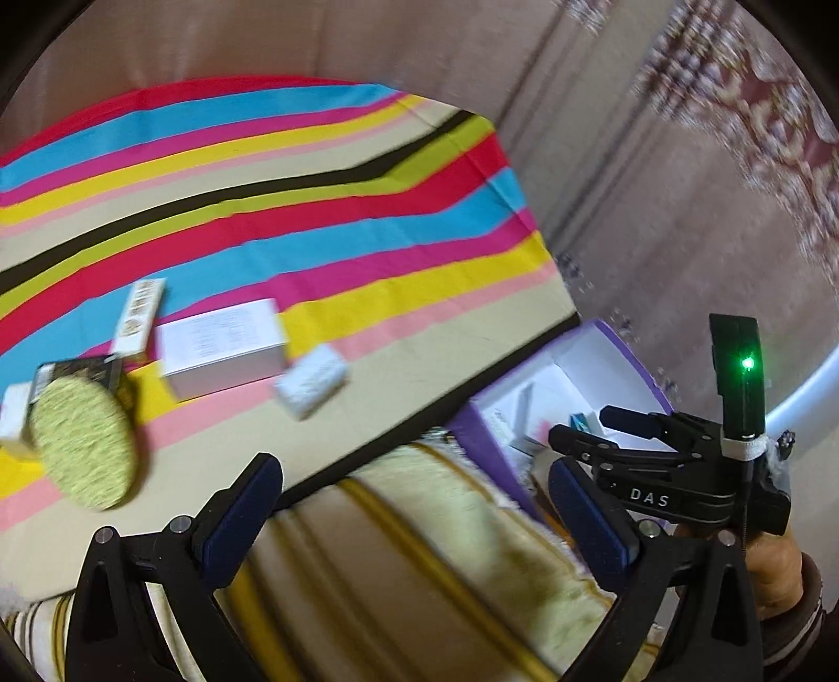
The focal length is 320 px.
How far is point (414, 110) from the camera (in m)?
0.453
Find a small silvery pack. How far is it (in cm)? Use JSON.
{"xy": [311, 380], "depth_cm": 18.7}
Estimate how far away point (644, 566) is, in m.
0.047
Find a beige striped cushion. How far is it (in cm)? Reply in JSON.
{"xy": [419, 566], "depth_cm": 12.7}
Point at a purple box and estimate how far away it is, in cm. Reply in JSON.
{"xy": [487, 446], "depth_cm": 23.5}
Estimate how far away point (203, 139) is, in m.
0.336
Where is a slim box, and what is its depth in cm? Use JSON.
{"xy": [139, 314], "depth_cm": 17.4}
